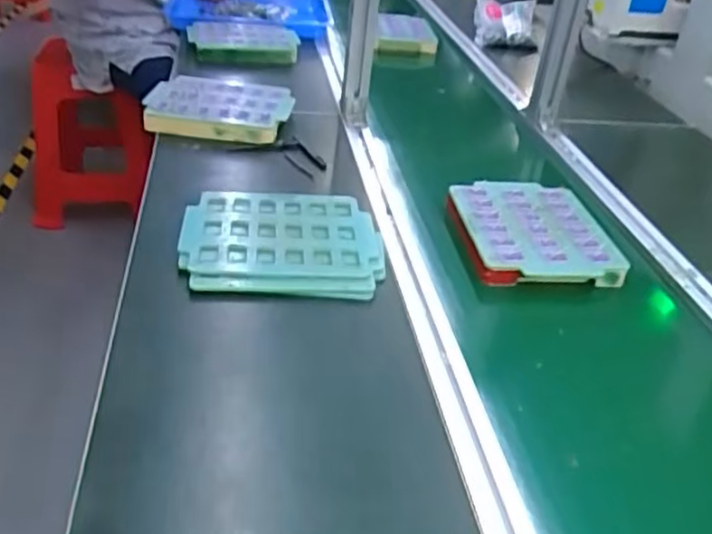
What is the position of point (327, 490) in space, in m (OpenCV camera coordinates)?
(-0.022, 0.175, 0.535)

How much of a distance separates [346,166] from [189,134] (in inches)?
9.40

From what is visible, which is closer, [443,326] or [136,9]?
[443,326]

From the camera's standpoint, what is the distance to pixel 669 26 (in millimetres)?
1492

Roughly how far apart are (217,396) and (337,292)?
0.630 ft

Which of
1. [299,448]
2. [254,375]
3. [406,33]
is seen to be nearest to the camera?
[299,448]

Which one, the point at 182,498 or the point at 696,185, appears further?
the point at 696,185

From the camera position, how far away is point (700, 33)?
4.820ft

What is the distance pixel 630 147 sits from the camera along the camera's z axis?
4.112 ft

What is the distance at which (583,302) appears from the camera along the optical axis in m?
0.82

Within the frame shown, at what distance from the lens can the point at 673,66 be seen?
1518 millimetres

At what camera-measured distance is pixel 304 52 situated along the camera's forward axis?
145.3 centimetres

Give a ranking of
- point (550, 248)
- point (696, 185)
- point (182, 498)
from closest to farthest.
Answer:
point (182, 498), point (550, 248), point (696, 185)

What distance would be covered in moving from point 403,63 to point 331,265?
934mm

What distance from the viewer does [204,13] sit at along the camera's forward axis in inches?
60.66

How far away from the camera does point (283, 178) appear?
93.2 cm

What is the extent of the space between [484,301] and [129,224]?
1626 millimetres

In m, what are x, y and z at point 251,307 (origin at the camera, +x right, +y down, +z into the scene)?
(-0.109, 0.042, 0.712)

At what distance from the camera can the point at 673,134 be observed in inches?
48.45

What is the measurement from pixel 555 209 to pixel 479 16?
38.71 inches

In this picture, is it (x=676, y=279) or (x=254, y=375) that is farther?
(x=676, y=279)

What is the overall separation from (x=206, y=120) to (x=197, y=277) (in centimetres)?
38.1

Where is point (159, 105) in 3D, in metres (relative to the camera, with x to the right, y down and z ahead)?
(-0.299, -0.246, 1.037)
